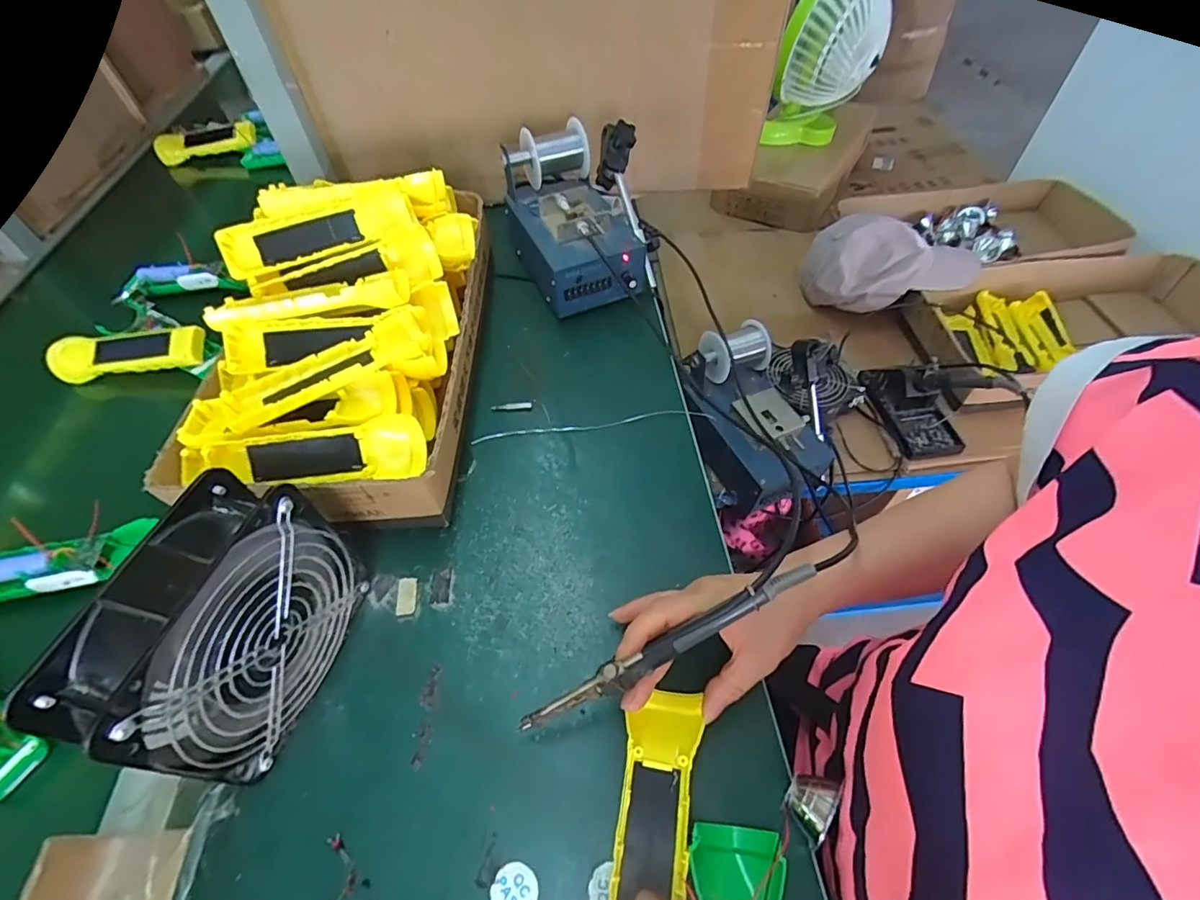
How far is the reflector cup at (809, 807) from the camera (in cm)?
31.6
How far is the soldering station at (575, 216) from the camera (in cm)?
62.6
